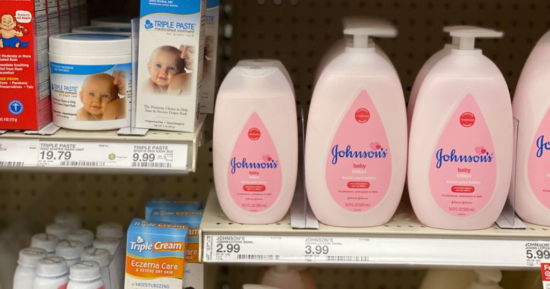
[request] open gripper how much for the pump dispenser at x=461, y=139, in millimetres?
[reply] Approximately 102 mm.
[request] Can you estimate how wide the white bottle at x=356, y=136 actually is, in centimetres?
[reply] Approximately 10.1 cm.
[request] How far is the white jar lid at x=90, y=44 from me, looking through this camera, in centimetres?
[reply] Approximately 96.9 cm.
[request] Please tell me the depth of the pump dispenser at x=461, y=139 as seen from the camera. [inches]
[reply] Approximately 37.7 in.
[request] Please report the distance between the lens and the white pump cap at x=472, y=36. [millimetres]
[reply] Approximately 955 mm.
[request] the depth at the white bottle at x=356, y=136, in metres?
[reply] Approximately 0.964 m.
